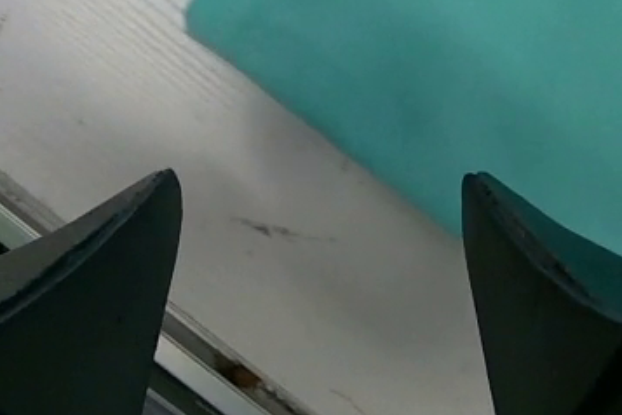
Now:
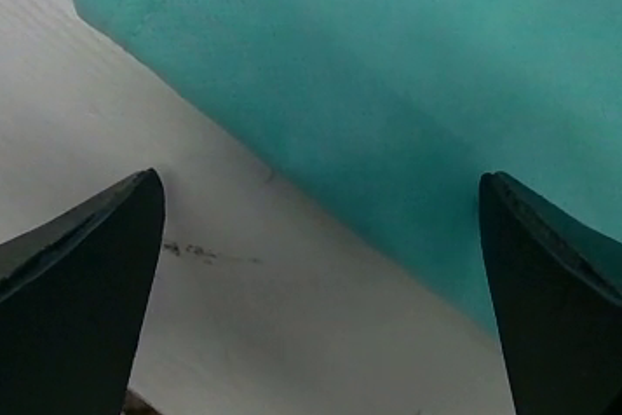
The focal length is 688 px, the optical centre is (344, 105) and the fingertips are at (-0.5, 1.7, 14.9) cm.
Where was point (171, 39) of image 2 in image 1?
[264, 53]
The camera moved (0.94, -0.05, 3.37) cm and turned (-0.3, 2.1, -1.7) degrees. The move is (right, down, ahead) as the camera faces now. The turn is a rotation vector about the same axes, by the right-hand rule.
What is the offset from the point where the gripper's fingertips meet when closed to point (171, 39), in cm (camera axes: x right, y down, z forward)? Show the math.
In image 1: (264, 53)
Lens distortion: small
Corrected for the turn = (264, 53) rotated by (0.3, -2.1, 1.7) degrees = (240, 46)
Parallax in x = 240 - 171 = 69 px
Pixels from centre = 240 - 344 = -104 px
Depth = (focal length × move right - pixels from centre × move ahead) / parallax = (688 × 0.94 - (-104) × 3.37) / 69 = (646.72 - (-350.48)) / 69 = 997.2 / 69 = 14.5 cm
Right of the camera = (x - centre x) × depth / focal length = (171 - 344) × 14.5 / 688 = -3.6 cm
Down from the camera = (y - centre y) × depth / focal length = (39 - 105) × 14.5 / 688 = -1.4 cm
Offset = (right, down, depth) - fingertips = (-3.6, -1.4, 14.5) - (-0.5, 1.7, 14.9) = (-3.1, -3.1, -0.4) cm
Between the fingers? no
